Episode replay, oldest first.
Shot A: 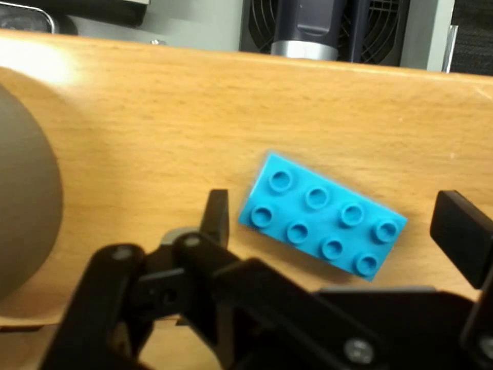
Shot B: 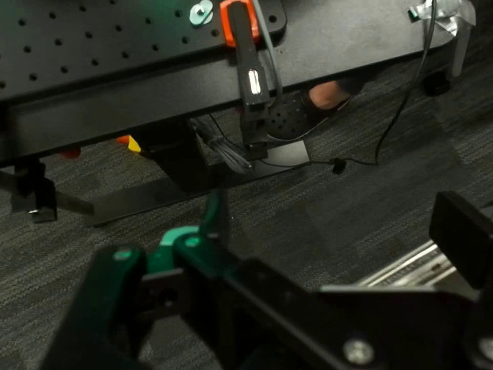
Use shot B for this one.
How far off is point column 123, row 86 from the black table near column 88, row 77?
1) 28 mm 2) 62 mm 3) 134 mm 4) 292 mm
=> 1)
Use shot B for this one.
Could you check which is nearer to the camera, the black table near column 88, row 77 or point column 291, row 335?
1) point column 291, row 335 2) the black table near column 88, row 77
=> 1)
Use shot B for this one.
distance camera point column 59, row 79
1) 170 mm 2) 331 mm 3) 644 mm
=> 2)
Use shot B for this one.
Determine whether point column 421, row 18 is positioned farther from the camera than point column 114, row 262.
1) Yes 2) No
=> 1)
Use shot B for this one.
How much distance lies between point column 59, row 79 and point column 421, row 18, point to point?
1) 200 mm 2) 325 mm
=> 2)
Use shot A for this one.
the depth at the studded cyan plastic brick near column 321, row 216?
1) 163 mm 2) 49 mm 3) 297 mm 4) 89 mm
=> 1)
